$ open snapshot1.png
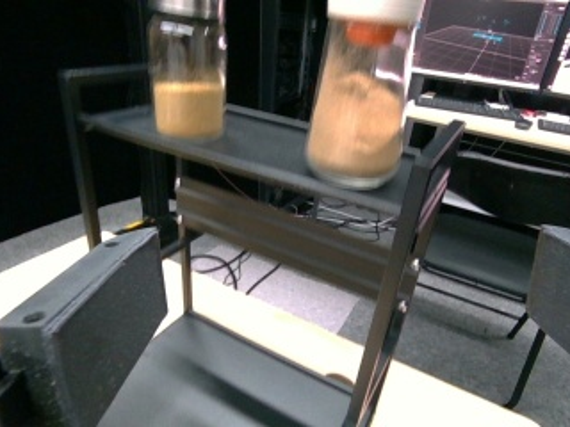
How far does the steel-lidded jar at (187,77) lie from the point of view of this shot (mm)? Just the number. 338
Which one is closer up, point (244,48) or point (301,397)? point (301,397)
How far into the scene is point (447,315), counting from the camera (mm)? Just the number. 1570
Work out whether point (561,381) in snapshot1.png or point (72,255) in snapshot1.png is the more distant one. point (561,381) in snapshot1.png
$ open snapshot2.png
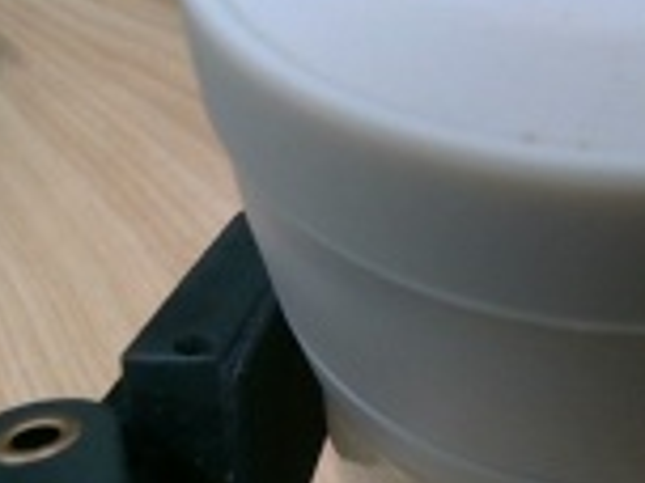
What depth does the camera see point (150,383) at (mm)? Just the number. 75
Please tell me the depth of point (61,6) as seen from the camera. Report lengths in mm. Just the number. 357
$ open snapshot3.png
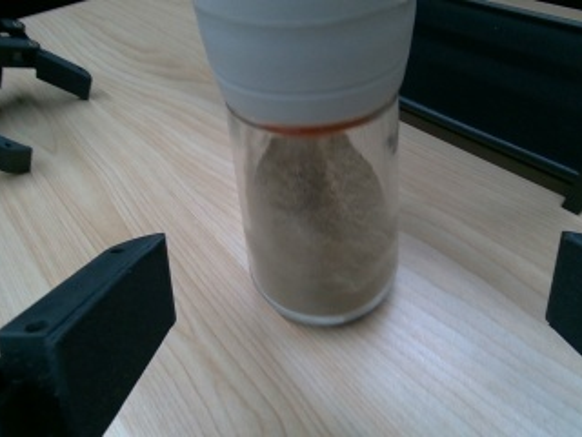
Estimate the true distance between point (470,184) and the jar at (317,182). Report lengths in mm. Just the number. 144
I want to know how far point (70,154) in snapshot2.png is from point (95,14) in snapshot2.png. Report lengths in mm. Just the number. 78
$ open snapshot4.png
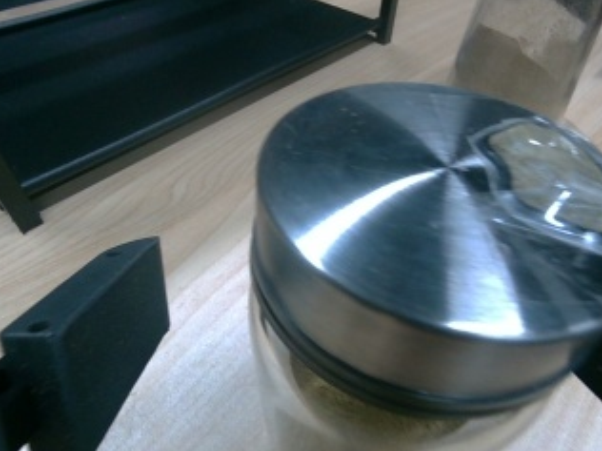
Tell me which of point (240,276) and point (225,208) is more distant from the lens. point (225,208)
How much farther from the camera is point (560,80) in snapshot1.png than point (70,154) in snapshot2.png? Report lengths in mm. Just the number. 1489
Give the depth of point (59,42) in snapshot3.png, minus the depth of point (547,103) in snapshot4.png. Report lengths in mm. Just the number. 274
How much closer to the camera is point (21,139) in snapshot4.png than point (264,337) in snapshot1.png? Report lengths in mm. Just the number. 334
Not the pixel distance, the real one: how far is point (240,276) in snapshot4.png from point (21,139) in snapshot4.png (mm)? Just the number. 116
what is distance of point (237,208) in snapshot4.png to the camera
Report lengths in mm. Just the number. 170
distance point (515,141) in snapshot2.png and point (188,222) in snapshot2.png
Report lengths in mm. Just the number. 221
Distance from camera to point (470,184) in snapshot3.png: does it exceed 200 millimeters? yep
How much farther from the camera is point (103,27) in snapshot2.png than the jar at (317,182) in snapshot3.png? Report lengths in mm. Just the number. 204
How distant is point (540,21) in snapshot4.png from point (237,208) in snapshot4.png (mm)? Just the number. 134
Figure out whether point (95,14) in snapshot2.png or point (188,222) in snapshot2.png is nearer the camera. point (188,222) in snapshot2.png
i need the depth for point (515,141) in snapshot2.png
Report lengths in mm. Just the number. 47
